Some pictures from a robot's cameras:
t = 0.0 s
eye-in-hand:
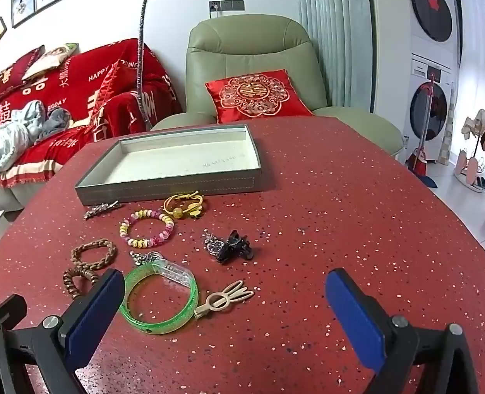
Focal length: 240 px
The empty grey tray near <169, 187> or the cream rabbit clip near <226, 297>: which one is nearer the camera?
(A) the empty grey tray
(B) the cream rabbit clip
(B)
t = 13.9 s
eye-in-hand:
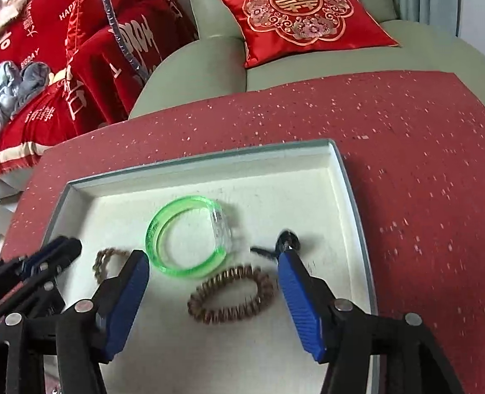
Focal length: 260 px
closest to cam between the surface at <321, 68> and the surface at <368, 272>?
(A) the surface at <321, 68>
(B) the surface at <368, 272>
(B)
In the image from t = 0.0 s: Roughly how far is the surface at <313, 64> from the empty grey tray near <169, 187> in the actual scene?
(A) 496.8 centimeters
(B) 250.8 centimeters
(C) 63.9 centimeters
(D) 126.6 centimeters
(D)
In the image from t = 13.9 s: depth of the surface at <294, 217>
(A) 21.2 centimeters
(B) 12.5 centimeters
(A)
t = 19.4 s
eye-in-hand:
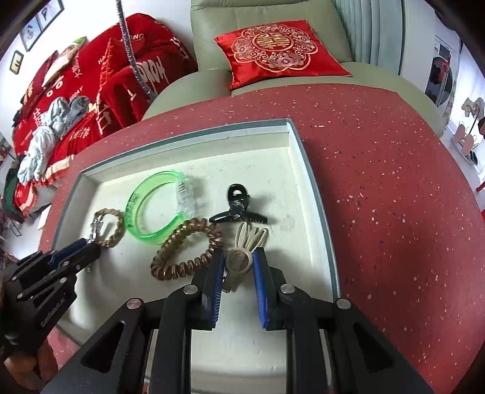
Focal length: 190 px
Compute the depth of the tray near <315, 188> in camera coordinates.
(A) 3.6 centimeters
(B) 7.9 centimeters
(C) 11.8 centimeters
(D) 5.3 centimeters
(C)
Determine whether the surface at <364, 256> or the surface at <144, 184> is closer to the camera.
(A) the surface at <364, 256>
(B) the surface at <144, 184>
(A)
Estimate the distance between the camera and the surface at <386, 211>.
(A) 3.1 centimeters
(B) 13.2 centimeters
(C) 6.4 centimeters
(B)
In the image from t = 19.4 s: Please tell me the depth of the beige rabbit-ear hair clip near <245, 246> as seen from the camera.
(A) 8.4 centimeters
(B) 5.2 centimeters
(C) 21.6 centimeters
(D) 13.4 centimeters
(D)
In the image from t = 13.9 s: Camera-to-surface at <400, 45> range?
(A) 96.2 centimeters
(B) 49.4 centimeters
(B)
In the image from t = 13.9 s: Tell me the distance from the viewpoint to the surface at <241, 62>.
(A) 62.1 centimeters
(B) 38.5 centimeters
(A)
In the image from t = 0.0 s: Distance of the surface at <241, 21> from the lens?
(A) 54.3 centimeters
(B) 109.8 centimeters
(B)
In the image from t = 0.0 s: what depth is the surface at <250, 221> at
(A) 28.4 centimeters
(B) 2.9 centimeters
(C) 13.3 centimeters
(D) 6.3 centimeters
(A)
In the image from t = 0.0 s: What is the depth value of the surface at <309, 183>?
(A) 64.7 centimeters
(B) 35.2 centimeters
(B)
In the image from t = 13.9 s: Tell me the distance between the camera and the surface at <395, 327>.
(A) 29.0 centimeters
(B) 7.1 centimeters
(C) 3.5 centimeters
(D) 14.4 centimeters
(B)
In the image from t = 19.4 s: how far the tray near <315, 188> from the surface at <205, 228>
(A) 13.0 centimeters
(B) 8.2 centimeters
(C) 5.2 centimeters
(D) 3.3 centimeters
(B)
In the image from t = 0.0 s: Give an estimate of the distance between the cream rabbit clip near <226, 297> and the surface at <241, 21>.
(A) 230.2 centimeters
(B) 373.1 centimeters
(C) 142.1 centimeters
(C)
